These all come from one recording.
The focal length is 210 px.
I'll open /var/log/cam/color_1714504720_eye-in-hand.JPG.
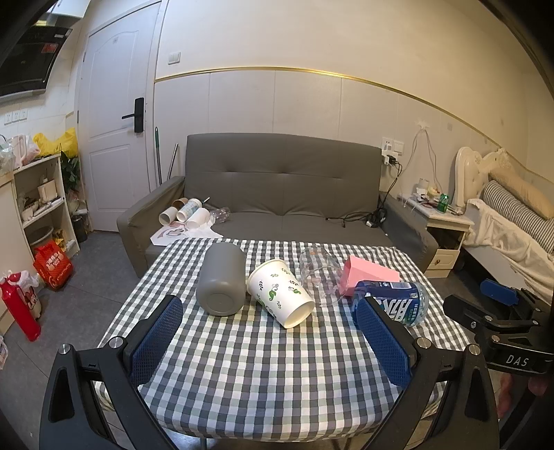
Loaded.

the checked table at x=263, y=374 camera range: 21.0 cm
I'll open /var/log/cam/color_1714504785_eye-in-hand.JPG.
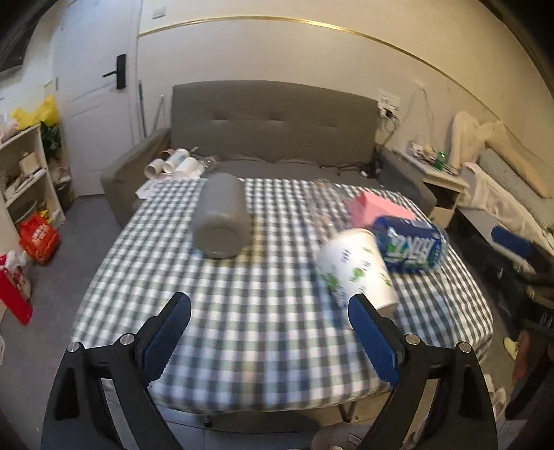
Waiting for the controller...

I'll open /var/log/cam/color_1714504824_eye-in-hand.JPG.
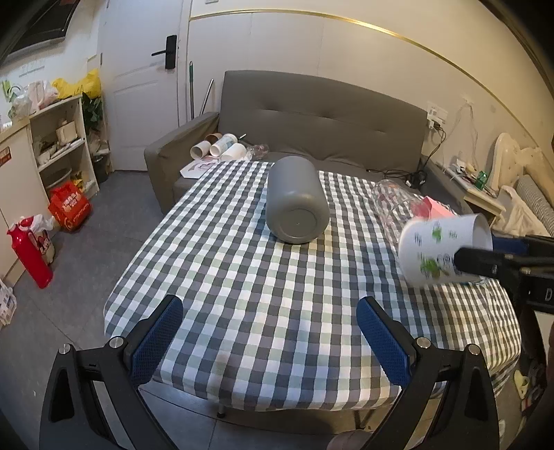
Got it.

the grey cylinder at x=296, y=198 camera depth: 20.4 cm
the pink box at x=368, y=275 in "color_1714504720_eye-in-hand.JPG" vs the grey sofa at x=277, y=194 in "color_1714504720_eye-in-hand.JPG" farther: The grey sofa
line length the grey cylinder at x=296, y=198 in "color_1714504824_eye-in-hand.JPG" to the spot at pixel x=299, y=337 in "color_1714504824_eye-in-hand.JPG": 12.7 cm
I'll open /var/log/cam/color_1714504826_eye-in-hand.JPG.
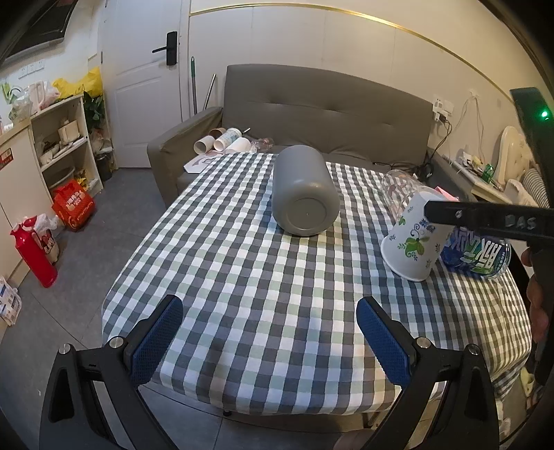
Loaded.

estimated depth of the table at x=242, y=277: 18.2 cm
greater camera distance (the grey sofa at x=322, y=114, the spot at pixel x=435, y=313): The grey sofa at x=322, y=114
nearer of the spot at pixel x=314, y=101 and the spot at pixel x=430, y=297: The spot at pixel x=430, y=297
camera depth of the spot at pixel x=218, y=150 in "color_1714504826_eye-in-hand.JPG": 91.6 cm
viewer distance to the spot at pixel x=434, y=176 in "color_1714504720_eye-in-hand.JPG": 116.4 cm
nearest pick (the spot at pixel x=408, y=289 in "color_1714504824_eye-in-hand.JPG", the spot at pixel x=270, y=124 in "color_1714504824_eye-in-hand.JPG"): The spot at pixel x=408, y=289 in "color_1714504824_eye-in-hand.JPG"
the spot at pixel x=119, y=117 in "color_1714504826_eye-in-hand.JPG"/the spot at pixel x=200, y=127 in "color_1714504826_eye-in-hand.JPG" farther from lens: The spot at pixel x=119, y=117 in "color_1714504826_eye-in-hand.JPG"
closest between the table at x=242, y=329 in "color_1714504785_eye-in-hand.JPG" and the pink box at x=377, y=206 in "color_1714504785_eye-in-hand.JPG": The table
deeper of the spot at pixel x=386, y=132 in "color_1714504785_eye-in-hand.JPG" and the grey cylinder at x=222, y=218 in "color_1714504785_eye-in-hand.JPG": The spot at pixel x=386, y=132 in "color_1714504785_eye-in-hand.JPG"
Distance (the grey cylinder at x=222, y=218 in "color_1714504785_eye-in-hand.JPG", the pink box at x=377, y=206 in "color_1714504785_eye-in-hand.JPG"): 21.1 cm
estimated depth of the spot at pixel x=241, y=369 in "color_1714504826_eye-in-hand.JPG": 12.3 cm
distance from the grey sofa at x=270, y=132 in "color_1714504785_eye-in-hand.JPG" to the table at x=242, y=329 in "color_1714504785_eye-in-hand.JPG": 104.7 cm
